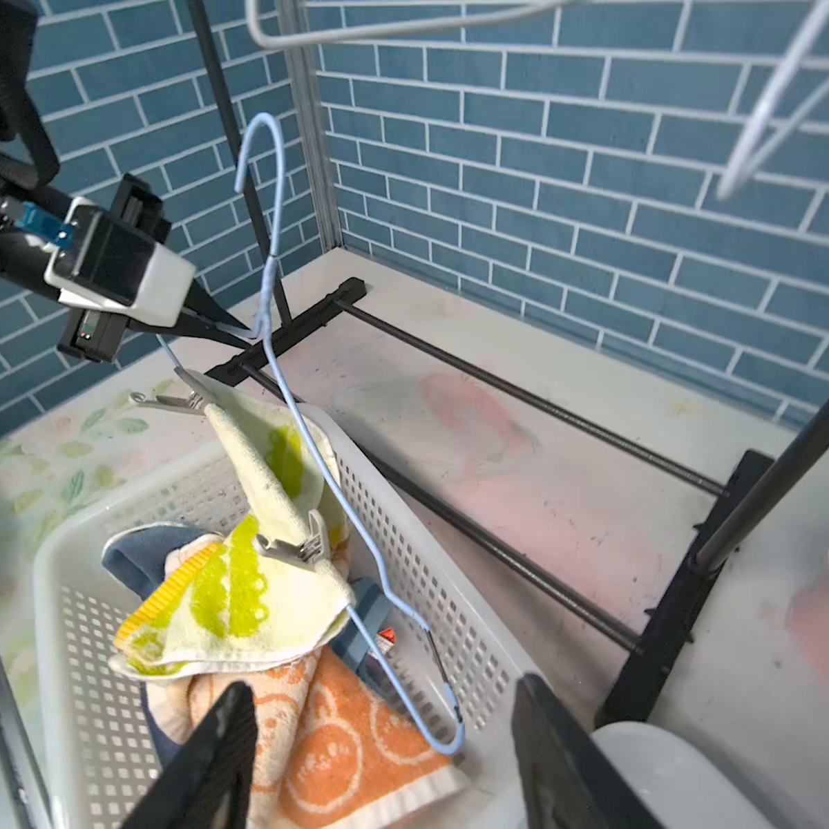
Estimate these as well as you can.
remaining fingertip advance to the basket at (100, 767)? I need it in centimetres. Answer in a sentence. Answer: Along the tool axis, the basket at (100, 767) sits beyond the tool tip by 11.2 centimetres.
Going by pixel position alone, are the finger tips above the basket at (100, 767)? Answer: Yes.
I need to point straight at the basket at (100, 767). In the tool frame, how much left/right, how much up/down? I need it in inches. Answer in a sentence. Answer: To center the basket at (100, 767) on the tool axis, the gripper moves 6.9 inches left and 8.9 inches down.
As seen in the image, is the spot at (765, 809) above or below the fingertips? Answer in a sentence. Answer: In the image, the spot at (765, 809) is below the fingertips.
